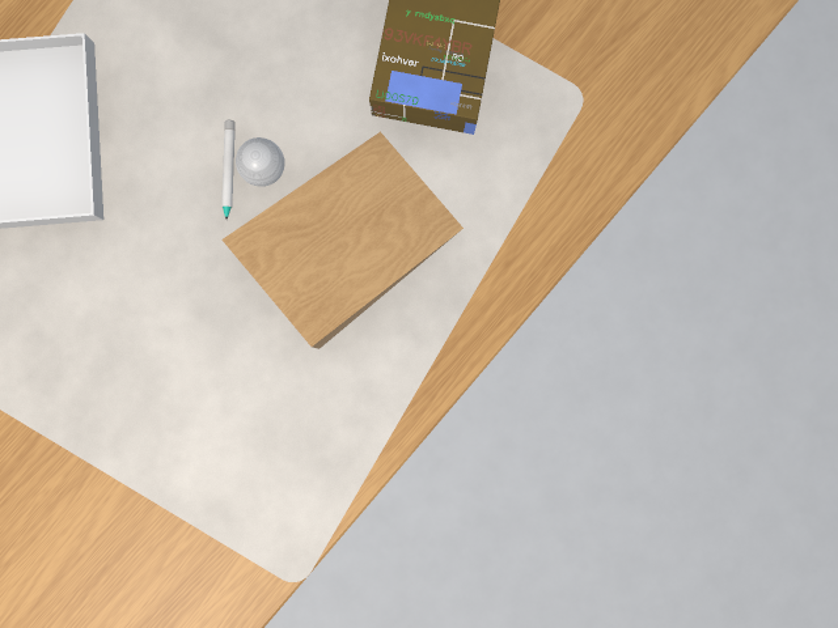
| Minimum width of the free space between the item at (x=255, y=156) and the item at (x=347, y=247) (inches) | 0.7 |
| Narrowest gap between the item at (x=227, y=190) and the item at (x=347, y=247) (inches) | 0.9 |
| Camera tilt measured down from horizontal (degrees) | 85 |
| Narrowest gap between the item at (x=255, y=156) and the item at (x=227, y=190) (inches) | 0.4 |
